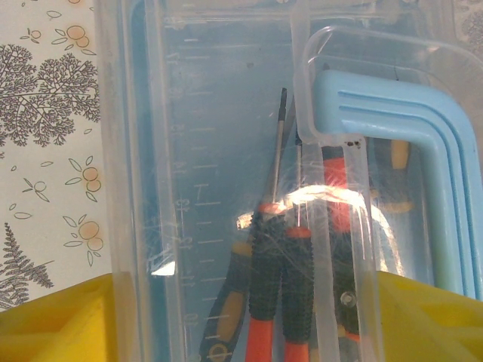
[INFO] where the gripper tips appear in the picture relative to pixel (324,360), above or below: above
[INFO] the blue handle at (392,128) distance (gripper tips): 2.8 in
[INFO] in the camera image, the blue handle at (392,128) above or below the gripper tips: above
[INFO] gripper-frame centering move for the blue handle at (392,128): 1.9 in to the right, 1.8 in up
